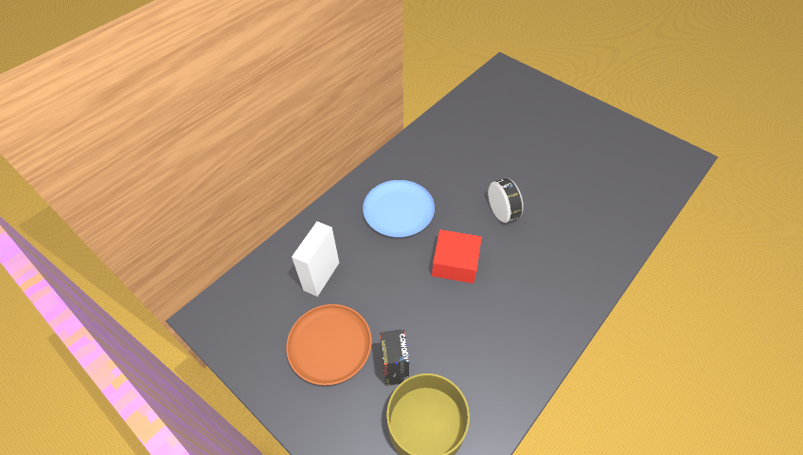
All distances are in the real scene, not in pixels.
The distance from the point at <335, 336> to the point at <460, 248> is 27.4 cm.
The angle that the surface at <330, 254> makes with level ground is 90 degrees.
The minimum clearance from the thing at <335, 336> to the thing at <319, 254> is 2.8 cm.
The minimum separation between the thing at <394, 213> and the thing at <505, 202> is 11.2 cm.
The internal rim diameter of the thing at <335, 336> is 13.9 cm.
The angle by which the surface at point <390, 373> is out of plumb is 0 degrees.
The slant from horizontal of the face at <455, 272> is 90 degrees.
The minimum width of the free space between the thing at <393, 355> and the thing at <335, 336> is 1.9 cm.
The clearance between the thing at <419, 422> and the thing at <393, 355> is 1.1 cm.
